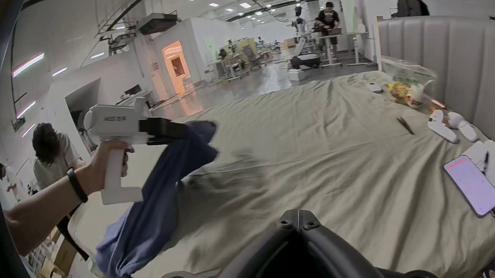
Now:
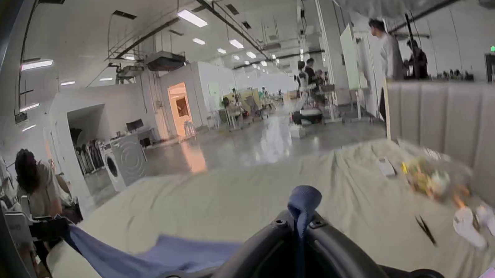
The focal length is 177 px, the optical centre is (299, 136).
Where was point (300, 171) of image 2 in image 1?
[301, 93]
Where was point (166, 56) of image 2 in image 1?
[157, 17]
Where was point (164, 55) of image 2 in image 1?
[155, 17]
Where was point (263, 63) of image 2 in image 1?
[257, 13]
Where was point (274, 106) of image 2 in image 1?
[271, 55]
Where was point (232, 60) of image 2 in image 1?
[225, 13]
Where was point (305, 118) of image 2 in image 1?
[304, 63]
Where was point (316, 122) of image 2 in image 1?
[314, 67]
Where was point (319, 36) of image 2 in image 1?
out of view
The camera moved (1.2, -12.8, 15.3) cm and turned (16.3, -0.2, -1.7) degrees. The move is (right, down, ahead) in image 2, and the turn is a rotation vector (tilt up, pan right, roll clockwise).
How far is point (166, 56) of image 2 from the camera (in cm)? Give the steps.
Match in image 1: (157, 17)
Lens distortion: too large to triangulate
Depth ≈ 495.7 cm
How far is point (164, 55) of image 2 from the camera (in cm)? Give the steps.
Match in image 1: (155, 17)
Lens distortion: too large to triangulate
Depth ≈ 485.9 cm
